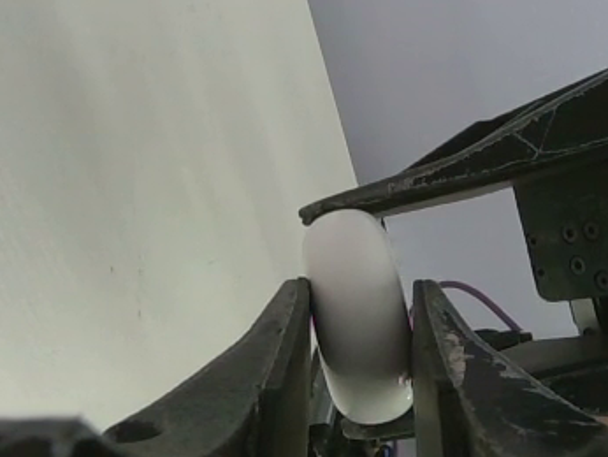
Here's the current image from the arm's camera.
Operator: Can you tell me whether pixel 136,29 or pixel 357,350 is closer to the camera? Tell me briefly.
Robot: Pixel 357,350, I think.
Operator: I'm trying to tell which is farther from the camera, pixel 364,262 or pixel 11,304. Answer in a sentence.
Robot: Pixel 11,304 is further away.
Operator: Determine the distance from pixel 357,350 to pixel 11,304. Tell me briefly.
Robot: Just about 13.3 centimetres.
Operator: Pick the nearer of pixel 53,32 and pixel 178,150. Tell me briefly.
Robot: Pixel 53,32, it seems.
